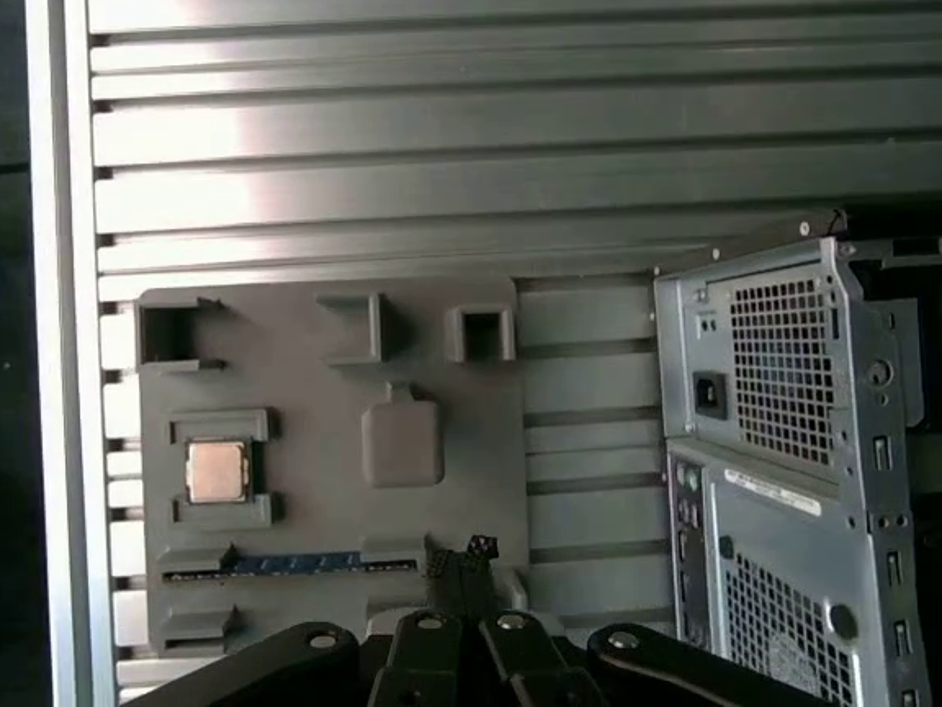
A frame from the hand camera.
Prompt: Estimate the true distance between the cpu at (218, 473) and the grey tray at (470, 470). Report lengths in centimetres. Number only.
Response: 14.1

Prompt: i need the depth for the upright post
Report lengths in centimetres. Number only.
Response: 33.6

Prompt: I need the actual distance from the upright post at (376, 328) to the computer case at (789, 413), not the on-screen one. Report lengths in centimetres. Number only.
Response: 19.2

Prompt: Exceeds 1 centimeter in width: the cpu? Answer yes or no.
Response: Yes

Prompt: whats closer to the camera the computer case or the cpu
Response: computer case

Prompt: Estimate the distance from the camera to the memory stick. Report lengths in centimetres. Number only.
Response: 35.7

